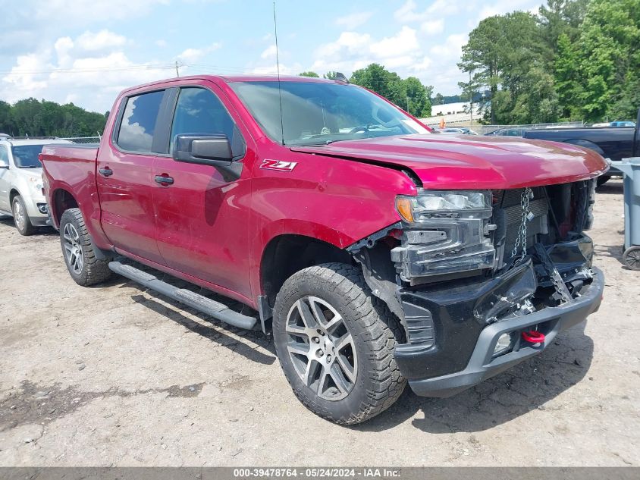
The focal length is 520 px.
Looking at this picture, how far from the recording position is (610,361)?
357cm

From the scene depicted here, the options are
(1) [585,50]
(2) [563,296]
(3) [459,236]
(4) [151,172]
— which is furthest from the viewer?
(1) [585,50]

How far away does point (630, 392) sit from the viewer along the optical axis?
317 cm

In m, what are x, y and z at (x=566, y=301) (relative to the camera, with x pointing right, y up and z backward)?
(1.35, -0.34, -2.83)

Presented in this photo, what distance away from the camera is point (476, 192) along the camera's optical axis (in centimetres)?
243

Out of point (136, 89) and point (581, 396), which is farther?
point (136, 89)

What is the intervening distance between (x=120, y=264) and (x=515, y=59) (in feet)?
202

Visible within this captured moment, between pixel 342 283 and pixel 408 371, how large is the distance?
1.86 feet

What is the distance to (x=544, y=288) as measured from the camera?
2964 millimetres

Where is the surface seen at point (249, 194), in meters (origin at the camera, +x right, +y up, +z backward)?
(-0.44, 0.28, -3.21)

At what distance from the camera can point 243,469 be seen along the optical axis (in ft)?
8.81

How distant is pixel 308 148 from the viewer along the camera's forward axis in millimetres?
3059

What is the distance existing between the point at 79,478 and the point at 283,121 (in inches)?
94.3

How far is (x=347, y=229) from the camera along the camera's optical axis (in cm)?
259

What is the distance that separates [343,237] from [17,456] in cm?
222

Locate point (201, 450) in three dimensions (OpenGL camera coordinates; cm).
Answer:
(-66, -117, -285)

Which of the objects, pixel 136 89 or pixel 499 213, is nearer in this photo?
pixel 499 213

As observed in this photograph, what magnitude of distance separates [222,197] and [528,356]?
208 centimetres

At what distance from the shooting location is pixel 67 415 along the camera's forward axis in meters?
3.30

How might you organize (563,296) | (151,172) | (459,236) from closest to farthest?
(459,236)
(563,296)
(151,172)

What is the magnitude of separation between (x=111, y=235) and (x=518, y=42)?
64.0 meters

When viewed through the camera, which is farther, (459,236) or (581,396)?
(581,396)

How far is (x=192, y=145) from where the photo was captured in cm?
311
